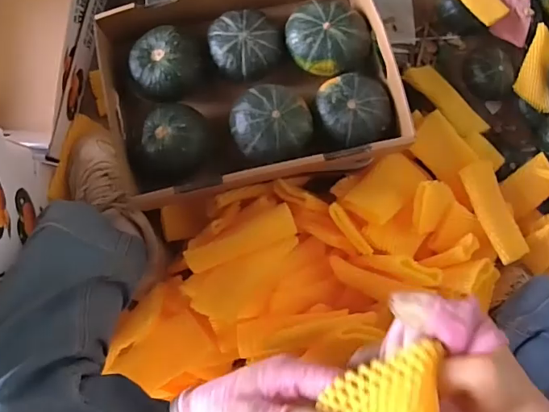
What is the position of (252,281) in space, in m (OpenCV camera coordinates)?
(-0.026, 0.089, 0.575)

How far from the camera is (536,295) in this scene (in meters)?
0.60

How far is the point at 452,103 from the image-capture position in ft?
2.25

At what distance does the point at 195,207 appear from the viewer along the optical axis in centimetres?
69.9

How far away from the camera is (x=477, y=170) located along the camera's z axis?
2.063 feet

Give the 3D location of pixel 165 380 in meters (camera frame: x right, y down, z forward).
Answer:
(-0.139, 0.220, 0.589)

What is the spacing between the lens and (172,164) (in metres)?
0.58

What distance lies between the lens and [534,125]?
0.70 meters

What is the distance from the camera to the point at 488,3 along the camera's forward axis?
26.60 inches

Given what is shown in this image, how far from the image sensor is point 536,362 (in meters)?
0.53

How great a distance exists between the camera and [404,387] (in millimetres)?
278
